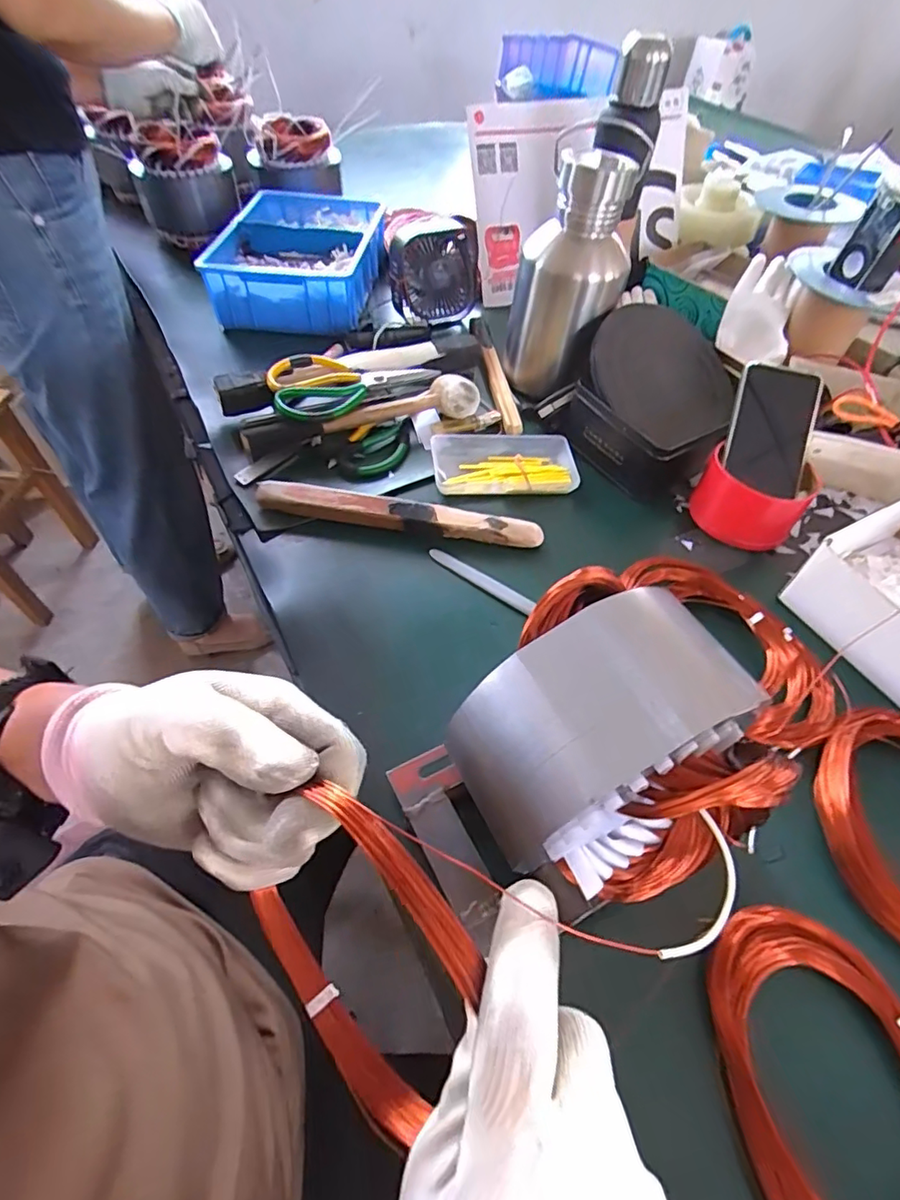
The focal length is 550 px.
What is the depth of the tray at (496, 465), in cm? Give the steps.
Endpoints: (433, 465), (577, 465)
Actual size ~ 15.8 cm
Size in the image = 577 - 433 = 144 px
Depth = focal length * actual size / size in the image = 550 * 15.8 / 144 = 60.3 cm
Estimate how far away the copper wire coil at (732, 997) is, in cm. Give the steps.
Endpoints: (791, 910), (791, 1199)
Actual size ~ 15.6 cm
Size in the image = 1199 - 910 = 289 px
Depth = focal length * actual size / size in the image = 550 * 15.6 / 289 = 29.7 cm
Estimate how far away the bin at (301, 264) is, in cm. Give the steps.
Endpoints: (195, 263), (381, 263)
Actual size ~ 27.5 cm
Size in the image = 381 - 195 = 186 px
Depth = focal length * actual size / size in the image = 550 * 27.5 / 186 = 81.3 cm
